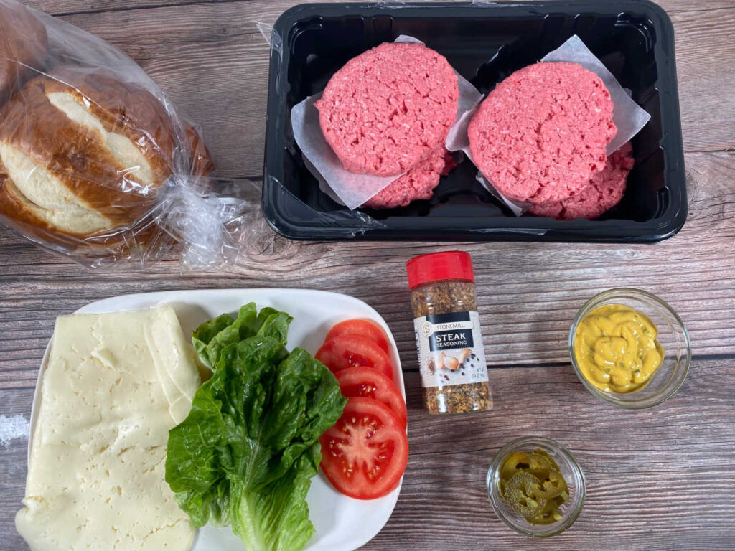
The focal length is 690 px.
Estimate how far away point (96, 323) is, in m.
0.51
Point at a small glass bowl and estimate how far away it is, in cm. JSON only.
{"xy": [666, 337], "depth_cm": 53.3}
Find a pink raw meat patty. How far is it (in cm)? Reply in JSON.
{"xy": [543, 131], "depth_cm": 50.8}
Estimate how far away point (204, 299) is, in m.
0.53
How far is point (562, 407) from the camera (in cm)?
54.8
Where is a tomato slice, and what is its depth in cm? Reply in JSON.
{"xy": [364, 450], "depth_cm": 49.5}
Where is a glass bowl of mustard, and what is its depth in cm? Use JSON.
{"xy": [629, 347], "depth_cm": 51.1}
